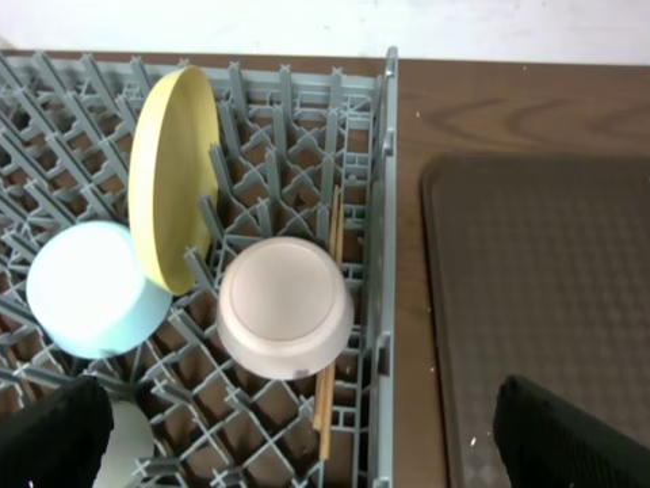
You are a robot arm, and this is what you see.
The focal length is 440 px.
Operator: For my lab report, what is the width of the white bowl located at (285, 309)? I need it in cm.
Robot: 10 centimetres
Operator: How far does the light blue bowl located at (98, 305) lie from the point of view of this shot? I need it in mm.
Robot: 344 millimetres from the camera.
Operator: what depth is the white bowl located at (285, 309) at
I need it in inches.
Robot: 13 inches from the camera.
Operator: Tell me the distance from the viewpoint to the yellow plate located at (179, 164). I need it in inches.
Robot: It's 14 inches away.
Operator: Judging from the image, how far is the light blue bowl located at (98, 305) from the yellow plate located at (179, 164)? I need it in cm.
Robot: About 13 centimetres, straight-line.
